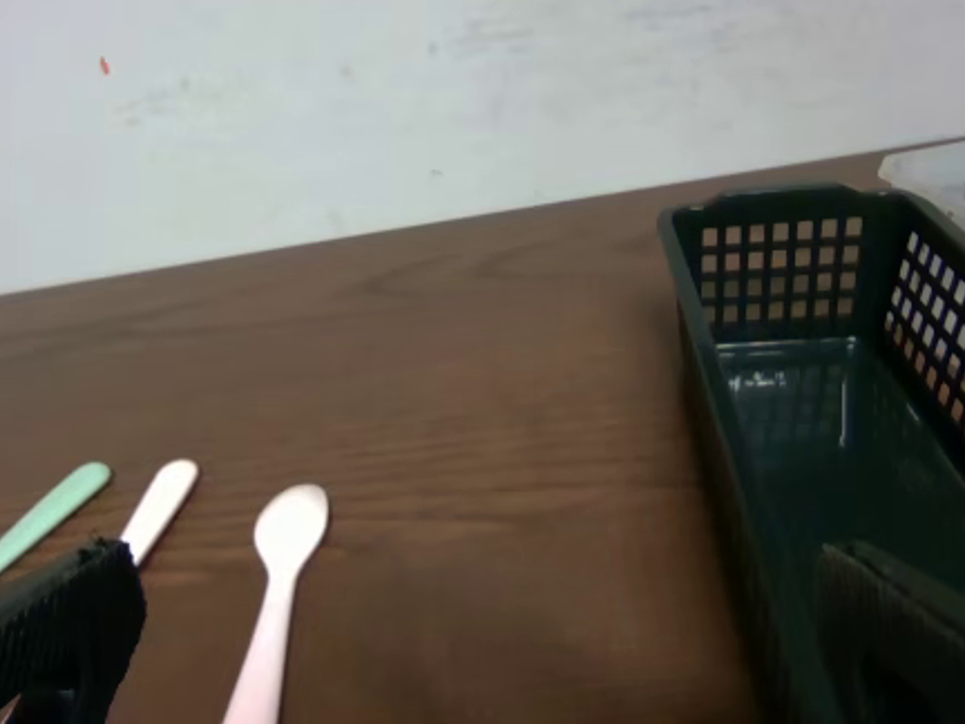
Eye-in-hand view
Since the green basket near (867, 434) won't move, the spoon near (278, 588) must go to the right in the image to meet it.
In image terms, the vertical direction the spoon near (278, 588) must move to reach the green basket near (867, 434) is up.
